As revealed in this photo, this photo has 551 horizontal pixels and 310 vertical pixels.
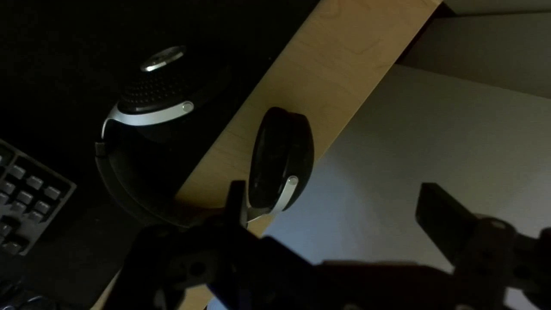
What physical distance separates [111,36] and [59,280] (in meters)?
0.33

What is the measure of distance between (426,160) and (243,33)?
55.5 cm

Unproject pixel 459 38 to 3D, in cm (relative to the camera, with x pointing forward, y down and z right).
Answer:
(94.4, -35.3, 54.9)

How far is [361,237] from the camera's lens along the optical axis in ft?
2.46

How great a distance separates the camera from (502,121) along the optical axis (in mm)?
614

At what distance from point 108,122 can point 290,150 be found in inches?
6.92

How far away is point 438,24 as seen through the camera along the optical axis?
1.08 m

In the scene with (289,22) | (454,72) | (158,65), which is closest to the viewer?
(158,65)

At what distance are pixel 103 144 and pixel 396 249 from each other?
57.8 centimetres

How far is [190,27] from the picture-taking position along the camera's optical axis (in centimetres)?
32.0

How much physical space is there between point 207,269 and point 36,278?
428mm

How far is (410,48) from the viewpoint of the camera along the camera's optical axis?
1149 millimetres

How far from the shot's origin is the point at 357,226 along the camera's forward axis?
0.79 m

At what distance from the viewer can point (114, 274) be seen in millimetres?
427

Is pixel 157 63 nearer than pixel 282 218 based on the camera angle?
Yes

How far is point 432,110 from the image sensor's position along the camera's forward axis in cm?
79.1

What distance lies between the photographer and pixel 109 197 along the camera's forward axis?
382 millimetres

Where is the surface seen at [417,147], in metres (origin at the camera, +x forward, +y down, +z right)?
(0.762, -0.023, 0.342)

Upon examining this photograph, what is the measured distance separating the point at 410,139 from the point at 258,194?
1.965 feet

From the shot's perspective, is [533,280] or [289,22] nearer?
[533,280]

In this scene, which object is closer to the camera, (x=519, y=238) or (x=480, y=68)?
(x=519, y=238)

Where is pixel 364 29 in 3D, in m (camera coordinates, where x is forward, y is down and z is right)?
(0.349, -0.141, 0.098)

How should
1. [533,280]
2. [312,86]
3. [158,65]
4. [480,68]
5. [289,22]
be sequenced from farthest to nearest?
[480,68] > [312,86] > [289,22] > [158,65] > [533,280]
